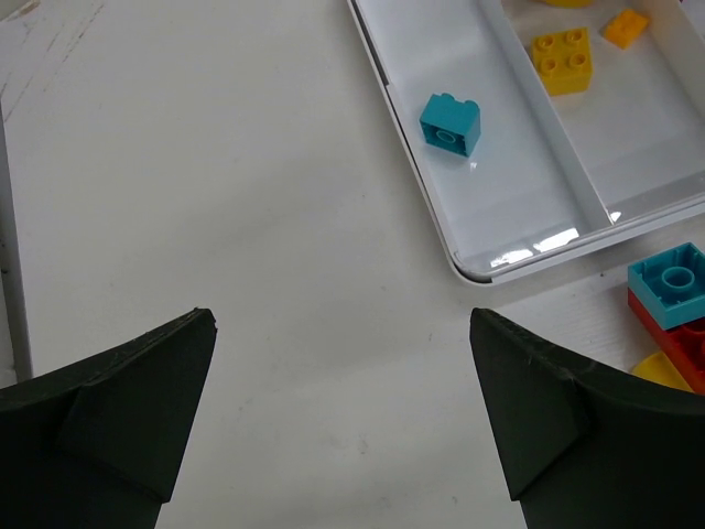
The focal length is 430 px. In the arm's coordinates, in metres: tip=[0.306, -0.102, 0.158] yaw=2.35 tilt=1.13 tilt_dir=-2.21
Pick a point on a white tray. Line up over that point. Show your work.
White tray: pixel (566, 176)
Spot straight below the gripper: (414, 339)
Error right in the image ≈ 0.100 m
Error up in the image ≈ 0.094 m
Image right, in the arm's axes = (cos(yaw), sin(yaw)) = (cos(2.35), sin(2.35)) = (-0.703, 0.711)
Image up, in the arm's axes = (-sin(yaw), cos(yaw)) = (-0.711, -0.703)
Move = error right × image right + error up × image up = 0.100 × (-0.703, 0.711) + 0.094 × (-0.711, -0.703) = (-0.137, 0.005) m
Goal = tip + move = (0.306, -0.102) + (-0.137, 0.005) = (0.169, -0.097) m
Length of the move = √((-0.137)² + 0.005²) = 0.137 m
Lined up to begin with (within 0.02 m)? 0.137 ≥ 0.02, so no
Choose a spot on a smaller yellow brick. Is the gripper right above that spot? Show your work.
Smaller yellow brick: pixel (625, 28)
Spot straight below the gripper: (414, 339)
Error right in the image ≈ 0.139 m
Error up in the image ≈ 0.179 m
Image right, in the arm's axes = (cos(yaw), sin(yaw)) = (cos(2.35), sin(2.35)) = (-0.703, 0.711)
Image up, in the arm's axes = (-sin(yaw), cos(yaw)) = (-0.711, -0.703)
Move = error right × image right + error up × image up = 0.139 × (-0.703, 0.711) + 0.179 × (-0.711, -0.703) = (-0.225, -0.027) m
Goal = tip + move = (0.306, -0.102) + (-0.225, -0.027) = (0.081, -0.129) m
Length of the move = √((-0.225)² + (-0.027)²) = 0.227 m
Lined up (within 0.02 m)? 0.227 ≥ 0.02, so no
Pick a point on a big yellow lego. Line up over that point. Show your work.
Big yellow lego: pixel (562, 57)
Spot straight below the gripper: (414, 339)
Error right in the image ≈ 0.102 m
Error up in the image ≈ 0.161 m
Image right, in the arm's axes = (cos(yaw), sin(yaw)) = (cos(2.35), sin(2.35)) = (-0.703, 0.711)
Image up, in the arm's axes = (-sin(yaw), cos(yaw)) = (-0.711, -0.703)
Move = error right × image right + error up × image up = 0.102 × (-0.703, 0.711) + 0.161 × (-0.711, -0.703) = (-0.186, -0.041) m
Goal = tip + move = (0.306, -0.102) + (-0.186, -0.041) = (0.120, -0.143) m
Length of the move = √((-0.186)² + (-0.041)²) = 0.190 m
Lined up to begin with (within 0.02 m)? 0.190 ≥ 0.02, so no
